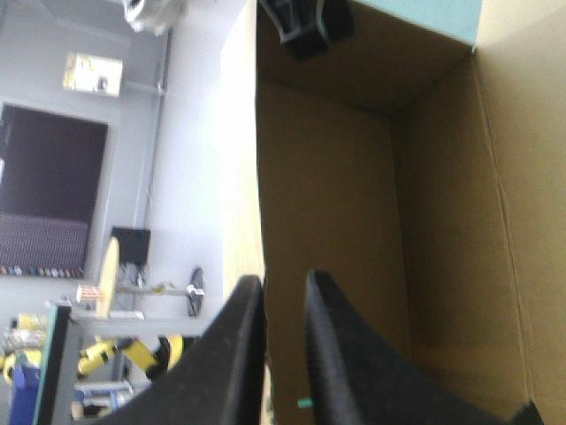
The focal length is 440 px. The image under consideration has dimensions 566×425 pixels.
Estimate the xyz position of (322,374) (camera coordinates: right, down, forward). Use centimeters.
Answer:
(0.8, 3.6, 8.6)

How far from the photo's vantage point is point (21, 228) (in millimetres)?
5233

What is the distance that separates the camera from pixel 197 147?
16.436 ft

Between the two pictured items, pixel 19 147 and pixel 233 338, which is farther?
pixel 19 147

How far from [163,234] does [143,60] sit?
8.345 ft

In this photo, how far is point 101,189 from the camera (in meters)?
5.729

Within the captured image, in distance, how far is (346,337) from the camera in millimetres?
83

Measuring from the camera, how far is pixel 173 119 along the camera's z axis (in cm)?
597.9

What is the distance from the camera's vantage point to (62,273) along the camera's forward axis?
5372mm

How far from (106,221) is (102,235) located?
19.1 cm

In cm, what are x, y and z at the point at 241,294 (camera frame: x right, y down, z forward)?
(-0.9, 2.4, 10.2)

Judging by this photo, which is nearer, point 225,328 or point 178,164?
point 225,328

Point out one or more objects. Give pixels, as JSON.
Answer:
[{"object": "brown cardboard box", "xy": [354, 230]}]

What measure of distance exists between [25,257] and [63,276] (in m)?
0.478

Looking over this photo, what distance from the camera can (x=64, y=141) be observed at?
18.301 ft

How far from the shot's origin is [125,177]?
5906 millimetres

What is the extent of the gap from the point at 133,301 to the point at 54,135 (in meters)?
2.341

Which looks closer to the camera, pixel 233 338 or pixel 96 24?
pixel 233 338
